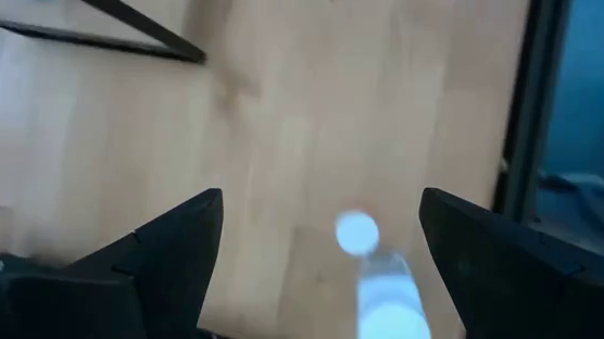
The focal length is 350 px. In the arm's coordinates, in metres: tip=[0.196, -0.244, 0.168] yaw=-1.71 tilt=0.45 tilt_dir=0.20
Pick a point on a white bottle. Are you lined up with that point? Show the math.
White bottle: pixel (391, 318)
Where the gripper would land: (335, 186)
Error right in the image ~ 0.032 m
Error up in the image ~ -0.070 m
Image right, in the arm's axes = (cos(yaw), sin(yaw)) = (cos(-1.71), sin(-1.71)) = (-0.139, -0.990)
Image up, in the arm's axes = (-sin(yaw), cos(yaw)) = (0.990, -0.139)
Move = error right * image right + error up * image up = 0.032 * (-0.139, -0.990) + (-0.070) * (0.990, -0.139) = (-0.074, -0.022) m
Target = tip + move = (0.196, -0.244) + (-0.074, -0.022) = (0.122, -0.266) m
Length of the move = sqrt((-0.074)**2 + (-0.022)**2) = 0.077 m
Lined up (within 0.02 m)? 0.077 >= 0.02, so no
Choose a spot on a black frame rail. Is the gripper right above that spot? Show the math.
Black frame rail: pixel (107, 5)
Where the gripper would land: (335, 186)
Error right in the image ~ -0.118 m
Error up in the image ~ 0.102 m
Image right, in the arm's axes = (cos(yaw), sin(yaw)) = (cos(-1.71), sin(-1.71)) = (-0.139, -0.990)
Image up, in the arm's axes = (-sin(yaw), cos(yaw)) = (0.990, -0.139)
Move = error right * image right + error up * image up = -0.118 * (-0.139, -0.990) + 0.102 * (0.990, -0.139) = (0.117, 0.103) m
Target = tip + move = (0.196, -0.244) + (0.117, 0.103) = (0.313, -0.141) m
Length of the move = sqrt(0.117**2 + 0.103**2) = 0.156 m
Lined up (within 0.02 m)? 0.156 >= 0.02, so no
